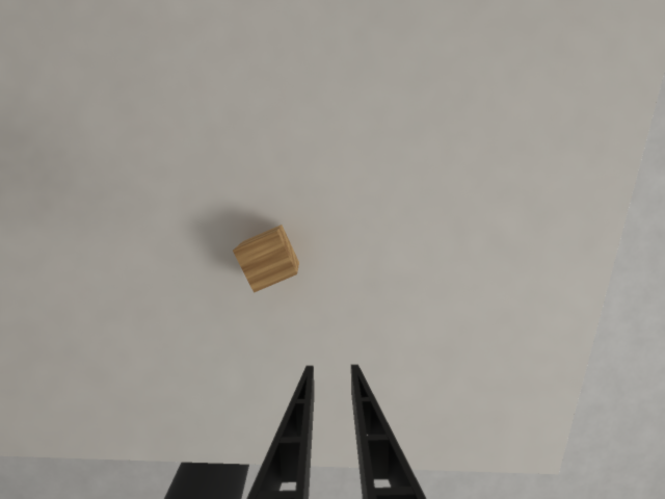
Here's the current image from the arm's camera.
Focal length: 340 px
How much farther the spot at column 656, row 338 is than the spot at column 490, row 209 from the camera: 35.8 in.
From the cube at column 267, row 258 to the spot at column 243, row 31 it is 5.9 in.
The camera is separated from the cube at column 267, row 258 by 8.8 in.
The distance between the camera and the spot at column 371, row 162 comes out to 9.6 in.
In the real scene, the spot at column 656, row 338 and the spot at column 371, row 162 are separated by 57.6 in, point to point.
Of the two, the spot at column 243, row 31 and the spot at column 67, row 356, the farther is the spot at column 67, row 356.
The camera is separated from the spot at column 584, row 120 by 9.7 in.
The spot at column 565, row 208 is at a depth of 10.2 in.
